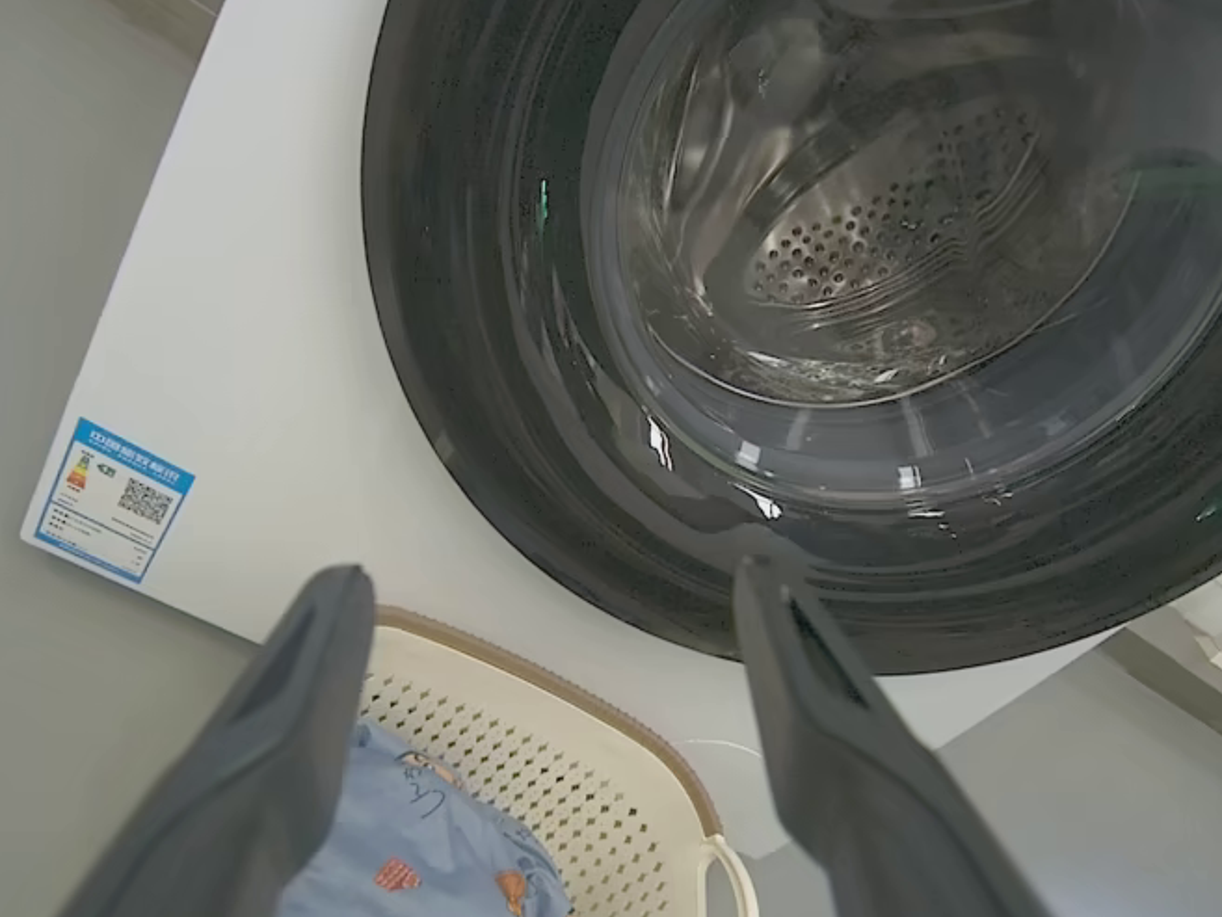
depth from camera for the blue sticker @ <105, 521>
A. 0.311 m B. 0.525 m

B

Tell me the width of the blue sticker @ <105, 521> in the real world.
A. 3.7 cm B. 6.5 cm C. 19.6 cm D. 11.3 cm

B

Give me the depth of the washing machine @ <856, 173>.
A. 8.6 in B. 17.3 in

B

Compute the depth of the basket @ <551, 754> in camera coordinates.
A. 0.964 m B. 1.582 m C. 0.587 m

C

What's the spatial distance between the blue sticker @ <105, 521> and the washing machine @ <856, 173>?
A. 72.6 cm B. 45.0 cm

B

